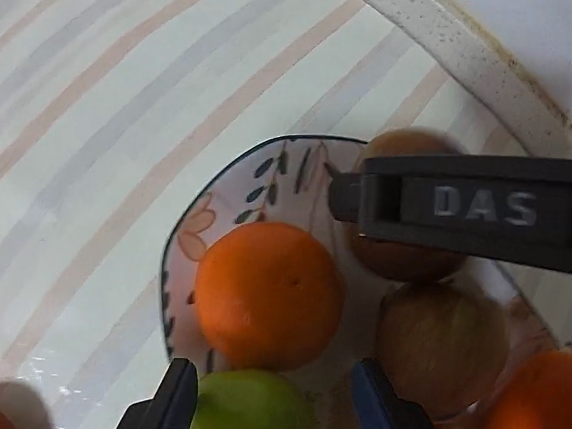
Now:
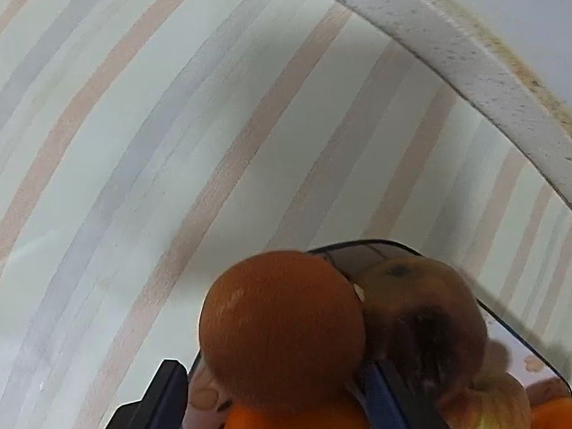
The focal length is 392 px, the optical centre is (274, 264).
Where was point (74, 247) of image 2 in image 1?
[113, 121]
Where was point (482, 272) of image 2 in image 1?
hidden
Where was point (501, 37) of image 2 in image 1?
[482, 22]
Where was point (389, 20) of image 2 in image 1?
[393, 9]
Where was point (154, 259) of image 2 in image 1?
[178, 139]
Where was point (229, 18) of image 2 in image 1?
out of view
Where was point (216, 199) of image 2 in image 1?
[239, 105]
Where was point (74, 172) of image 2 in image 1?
[129, 70]
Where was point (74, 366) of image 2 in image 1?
[82, 218]
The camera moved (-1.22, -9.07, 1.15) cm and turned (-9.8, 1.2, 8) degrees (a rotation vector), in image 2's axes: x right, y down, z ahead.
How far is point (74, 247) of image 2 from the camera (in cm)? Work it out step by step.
In image 1: (113, 121)
Lens distortion: too large to triangulate
Depth by eye: about 16.7 cm
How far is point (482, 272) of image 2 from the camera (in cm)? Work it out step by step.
In image 1: hidden, so can't triangulate
Depth by eye: about 21.1 cm
